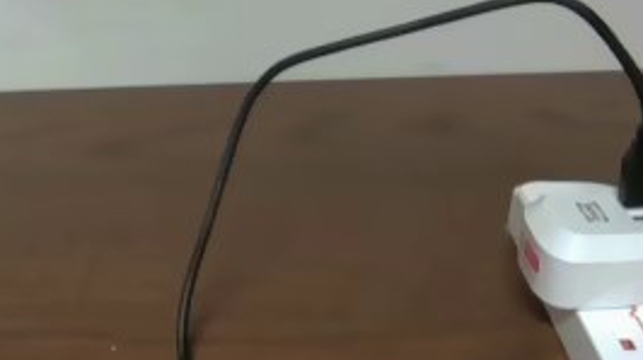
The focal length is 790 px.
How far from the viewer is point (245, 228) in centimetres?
43.4

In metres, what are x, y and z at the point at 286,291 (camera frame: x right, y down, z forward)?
(-0.018, 0.055, 0.386)

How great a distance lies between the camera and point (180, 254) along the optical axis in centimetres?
41.3

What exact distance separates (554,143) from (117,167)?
27.5cm

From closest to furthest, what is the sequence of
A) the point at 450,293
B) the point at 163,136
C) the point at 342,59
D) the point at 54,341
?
the point at 54,341 < the point at 450,293 < the point at 163,136 < the point at 342,59

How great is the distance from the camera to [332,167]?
49.3 centimetres

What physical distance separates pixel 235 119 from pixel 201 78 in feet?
0.380

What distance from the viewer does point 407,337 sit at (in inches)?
14.08

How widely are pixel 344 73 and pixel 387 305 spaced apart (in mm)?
282

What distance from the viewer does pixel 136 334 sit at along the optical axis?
356mm

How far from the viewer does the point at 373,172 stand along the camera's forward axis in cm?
48.6

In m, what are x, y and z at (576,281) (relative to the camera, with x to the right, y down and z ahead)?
(0.102, 0.042, 0.338)

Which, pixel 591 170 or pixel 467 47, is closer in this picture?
pixel 591 170

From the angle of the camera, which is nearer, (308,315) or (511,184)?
(308,315)

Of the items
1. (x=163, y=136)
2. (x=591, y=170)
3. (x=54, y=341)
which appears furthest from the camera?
(x=163, y=136)

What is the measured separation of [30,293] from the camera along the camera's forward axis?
1.254 ft

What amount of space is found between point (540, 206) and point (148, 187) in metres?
0.233

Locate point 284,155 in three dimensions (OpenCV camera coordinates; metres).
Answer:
(-0.026, -0.015, 0.506)

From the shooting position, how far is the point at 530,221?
35.0 cm

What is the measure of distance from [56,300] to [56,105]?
24.8 cm

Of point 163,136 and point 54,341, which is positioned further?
point 163,136

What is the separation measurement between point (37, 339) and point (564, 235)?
0.236 m

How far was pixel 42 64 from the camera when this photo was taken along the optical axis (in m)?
0.604
